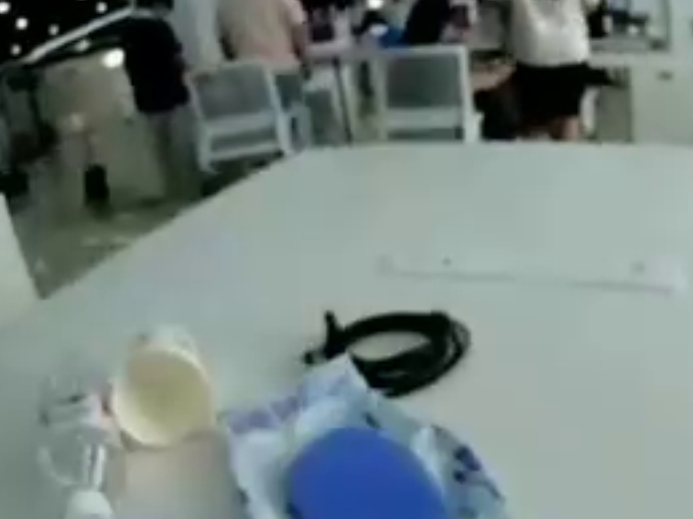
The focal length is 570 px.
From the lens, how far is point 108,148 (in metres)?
4.530

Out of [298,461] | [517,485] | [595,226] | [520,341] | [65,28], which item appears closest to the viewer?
[517,485]

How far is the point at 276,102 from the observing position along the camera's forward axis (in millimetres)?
2792

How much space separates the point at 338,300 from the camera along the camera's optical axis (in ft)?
1.752

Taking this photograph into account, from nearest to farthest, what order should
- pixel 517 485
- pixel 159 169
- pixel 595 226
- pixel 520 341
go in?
pixel 517 485 → pixel 520 341 → pixel 595 226 → pixel 159 169

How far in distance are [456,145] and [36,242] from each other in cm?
383.5

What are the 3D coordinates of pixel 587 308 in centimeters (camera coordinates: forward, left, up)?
(44.9, -20.3, -3.8)

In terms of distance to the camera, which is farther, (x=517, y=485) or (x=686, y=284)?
(x=686, y=284)

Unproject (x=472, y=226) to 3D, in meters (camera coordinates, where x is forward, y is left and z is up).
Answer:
(0.662, -0.148, 0.041)

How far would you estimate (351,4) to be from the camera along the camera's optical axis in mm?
3390

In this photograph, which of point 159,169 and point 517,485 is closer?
point 517,485

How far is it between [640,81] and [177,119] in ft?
8.845

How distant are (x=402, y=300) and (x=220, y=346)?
16.8cm

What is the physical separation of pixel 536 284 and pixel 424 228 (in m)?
0.204

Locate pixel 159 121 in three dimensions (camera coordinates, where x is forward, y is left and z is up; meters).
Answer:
(3.563, 1.232, 0.937)

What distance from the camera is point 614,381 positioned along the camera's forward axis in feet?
1.156

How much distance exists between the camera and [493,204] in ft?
2.382

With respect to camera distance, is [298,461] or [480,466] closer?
[480,466]

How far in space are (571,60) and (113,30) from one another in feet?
12.868

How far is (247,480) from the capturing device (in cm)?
30.9

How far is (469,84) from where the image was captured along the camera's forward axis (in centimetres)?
238.7

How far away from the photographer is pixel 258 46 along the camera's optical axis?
9.839ft

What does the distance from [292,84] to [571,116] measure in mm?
1507
